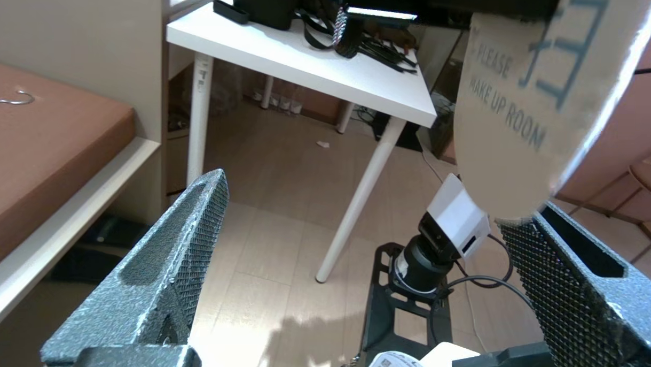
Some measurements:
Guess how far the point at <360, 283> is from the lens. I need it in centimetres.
Approximately 125.4cm.
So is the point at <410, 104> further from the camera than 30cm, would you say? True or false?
True.
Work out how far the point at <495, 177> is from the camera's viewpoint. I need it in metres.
0.121m or so.
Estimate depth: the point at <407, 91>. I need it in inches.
Maybe 30.8in.
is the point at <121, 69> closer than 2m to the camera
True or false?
True.
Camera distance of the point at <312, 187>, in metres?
It's 1.556m away.
